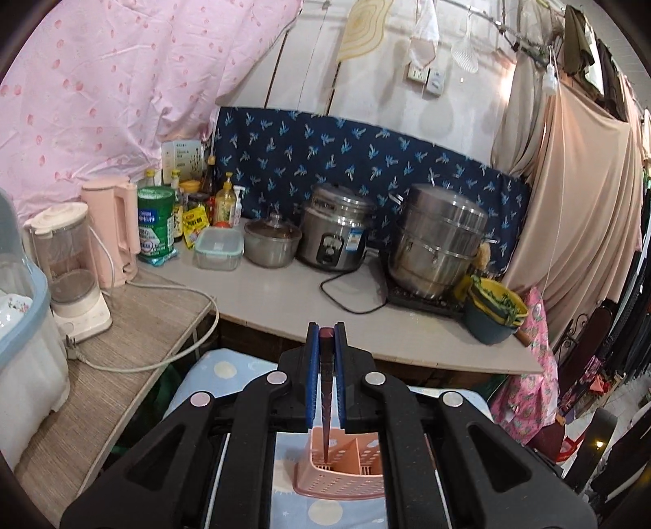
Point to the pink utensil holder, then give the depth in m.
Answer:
[346,467], 0.257 m

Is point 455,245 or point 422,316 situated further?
point 422,316

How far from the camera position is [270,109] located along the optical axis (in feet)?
2.852

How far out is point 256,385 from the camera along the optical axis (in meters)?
0.072

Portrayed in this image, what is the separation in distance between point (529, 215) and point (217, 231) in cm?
125.8

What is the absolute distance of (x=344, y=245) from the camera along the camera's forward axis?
0.786 metres

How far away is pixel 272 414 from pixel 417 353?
0.597 metres

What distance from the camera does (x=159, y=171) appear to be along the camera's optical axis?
0.734 metres

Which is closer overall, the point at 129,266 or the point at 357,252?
the point at 129,266

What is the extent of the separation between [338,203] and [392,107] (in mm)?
591

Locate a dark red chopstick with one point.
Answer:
(326, 407)

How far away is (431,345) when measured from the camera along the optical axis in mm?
612

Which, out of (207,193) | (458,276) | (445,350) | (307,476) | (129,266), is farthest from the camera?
(207,193)

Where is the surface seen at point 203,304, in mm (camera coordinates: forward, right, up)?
(504, -274, -91)

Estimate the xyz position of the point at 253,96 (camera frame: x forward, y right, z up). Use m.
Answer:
(0.931, -0.338, 0.774)

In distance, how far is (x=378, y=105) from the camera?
0.921 meters

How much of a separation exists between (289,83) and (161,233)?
84.3 cm

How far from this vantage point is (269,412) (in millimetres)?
63

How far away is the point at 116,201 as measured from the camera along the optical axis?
37.7cm
